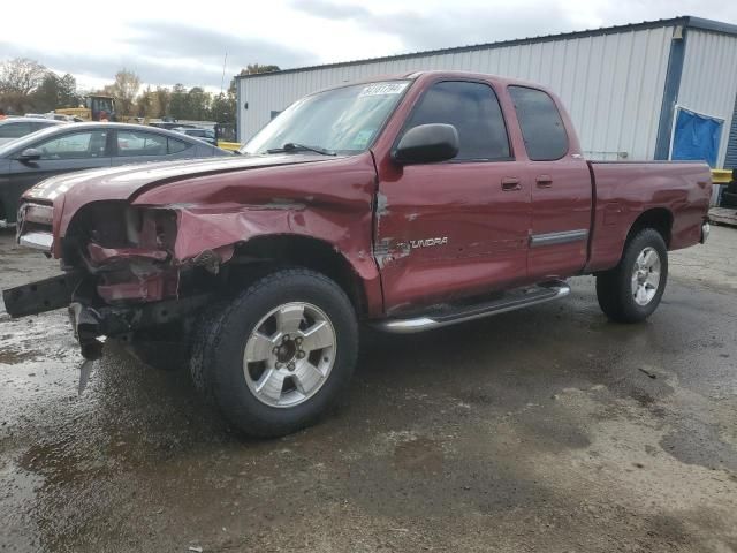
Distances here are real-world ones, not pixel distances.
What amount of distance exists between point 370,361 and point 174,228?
6.44 ft

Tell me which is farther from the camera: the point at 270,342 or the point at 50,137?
the point at 50,137

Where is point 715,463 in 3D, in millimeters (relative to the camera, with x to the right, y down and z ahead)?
(1710, 922, 2982)

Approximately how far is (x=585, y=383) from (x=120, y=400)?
291cm

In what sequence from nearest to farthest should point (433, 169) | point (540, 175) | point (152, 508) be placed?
1. point (152, 508)
2. point (433, 169)
3. point (540, 175)

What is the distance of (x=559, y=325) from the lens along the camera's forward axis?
530 centimetres

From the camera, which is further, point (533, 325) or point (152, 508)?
point (533, 325)

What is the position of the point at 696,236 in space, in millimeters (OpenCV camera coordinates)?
(3044, -369, 5625)

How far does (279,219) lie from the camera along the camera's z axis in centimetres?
293

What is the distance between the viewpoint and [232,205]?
110 inches

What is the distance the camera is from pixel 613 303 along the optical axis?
5.24 meters

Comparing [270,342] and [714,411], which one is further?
[714,411]

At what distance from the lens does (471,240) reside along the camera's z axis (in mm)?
3752

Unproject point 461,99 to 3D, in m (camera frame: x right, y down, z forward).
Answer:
(0.61, -1.15, 3.96)

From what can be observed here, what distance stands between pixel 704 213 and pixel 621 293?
1272 mm

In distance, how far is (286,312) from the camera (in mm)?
2971

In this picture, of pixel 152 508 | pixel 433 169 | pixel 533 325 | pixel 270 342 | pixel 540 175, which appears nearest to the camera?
pixel 152 508

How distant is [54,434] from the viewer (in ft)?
10.1

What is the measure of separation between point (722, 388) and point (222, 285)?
3.26m

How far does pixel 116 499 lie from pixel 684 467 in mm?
2623

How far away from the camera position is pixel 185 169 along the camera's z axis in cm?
294

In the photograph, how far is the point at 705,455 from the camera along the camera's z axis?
306 centimetres

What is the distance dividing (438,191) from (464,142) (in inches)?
21.6
